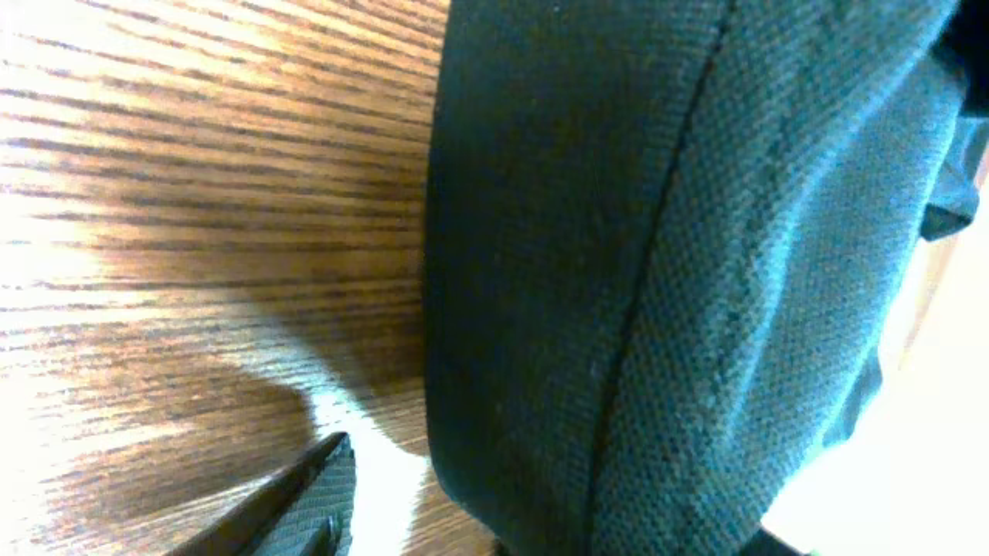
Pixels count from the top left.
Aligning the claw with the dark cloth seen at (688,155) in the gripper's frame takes twenty-three millimetres right and sixty millimetres up.
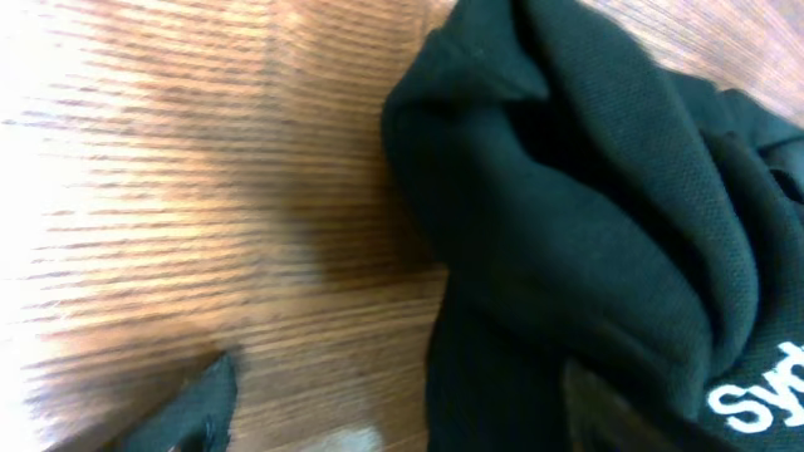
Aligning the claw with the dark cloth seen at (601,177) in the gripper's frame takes forty millimetres right and forty-five millimetres up.
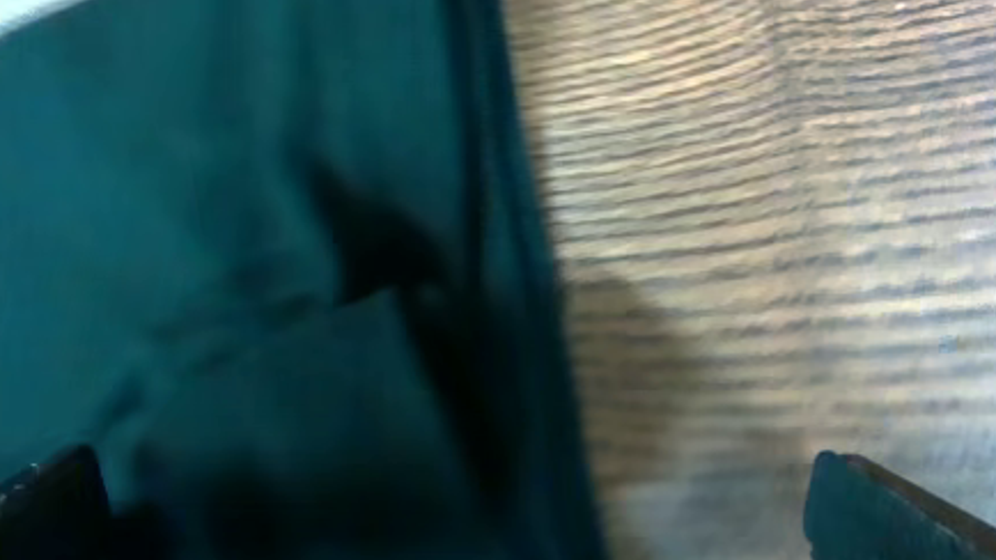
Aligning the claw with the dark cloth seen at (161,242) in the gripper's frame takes fifty-eight millimetres left and eight millimetres up.
